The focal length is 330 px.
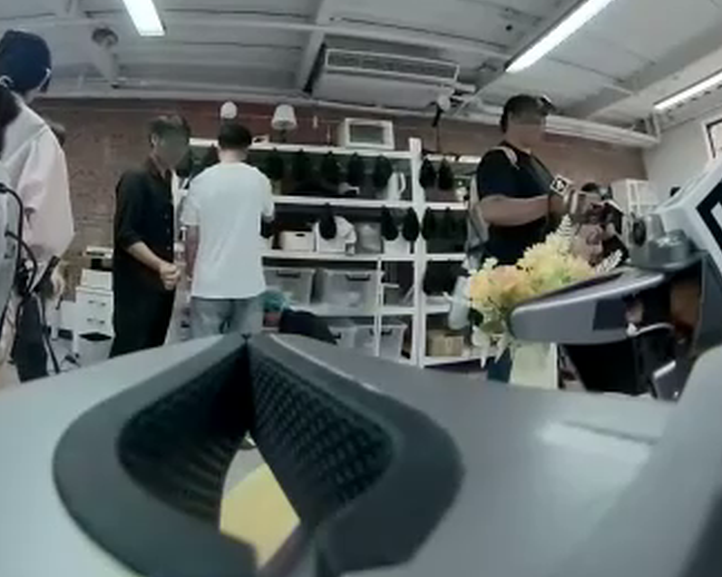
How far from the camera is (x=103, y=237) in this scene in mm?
2598

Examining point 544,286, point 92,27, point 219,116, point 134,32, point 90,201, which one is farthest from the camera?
point 219,116

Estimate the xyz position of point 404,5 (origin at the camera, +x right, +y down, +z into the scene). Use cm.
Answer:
(51.4, -216.6, 214.1)

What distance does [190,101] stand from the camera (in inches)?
110.04

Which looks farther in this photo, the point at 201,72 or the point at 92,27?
the point at 201,72

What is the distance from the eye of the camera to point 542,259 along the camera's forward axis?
18.27 inches

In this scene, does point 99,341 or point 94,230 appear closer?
point 99,341

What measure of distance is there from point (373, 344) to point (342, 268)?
65.8 centimetres

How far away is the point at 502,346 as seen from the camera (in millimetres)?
515

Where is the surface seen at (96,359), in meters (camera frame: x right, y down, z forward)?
(-1.843, 0.669, 2.064)

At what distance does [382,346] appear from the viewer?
297.0 cm

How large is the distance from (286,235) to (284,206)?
0.840 feet

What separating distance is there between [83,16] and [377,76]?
2.770 metres

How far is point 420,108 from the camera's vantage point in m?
3.614

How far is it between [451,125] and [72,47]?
4.364 metres

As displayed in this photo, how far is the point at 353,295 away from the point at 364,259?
0.981 feet

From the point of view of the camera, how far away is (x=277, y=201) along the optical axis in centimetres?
251.1

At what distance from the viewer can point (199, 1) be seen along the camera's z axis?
5.676 ft

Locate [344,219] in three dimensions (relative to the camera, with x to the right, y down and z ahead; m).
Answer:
(-0.122, -0.548, 2.736)

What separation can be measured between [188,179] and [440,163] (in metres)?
2.237

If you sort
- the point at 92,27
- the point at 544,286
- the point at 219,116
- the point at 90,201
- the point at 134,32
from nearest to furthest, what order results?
the point at 544,286, the point at 92,27, the point at 134,32, the point at 90,201, the point at 219,116

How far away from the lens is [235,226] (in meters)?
1.608

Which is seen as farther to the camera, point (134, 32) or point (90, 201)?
point (90, 201)
